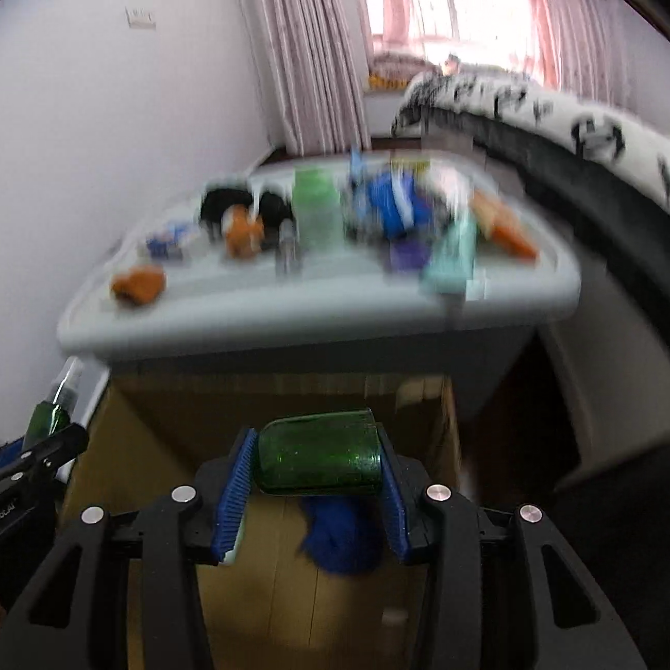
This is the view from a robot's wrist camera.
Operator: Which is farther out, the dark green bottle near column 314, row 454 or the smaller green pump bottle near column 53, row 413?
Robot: The smaller green pump bottle.
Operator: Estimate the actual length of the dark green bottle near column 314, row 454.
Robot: Approximately 0.04 metres.
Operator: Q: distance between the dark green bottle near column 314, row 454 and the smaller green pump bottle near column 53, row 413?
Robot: Approximately 0.16 metres.
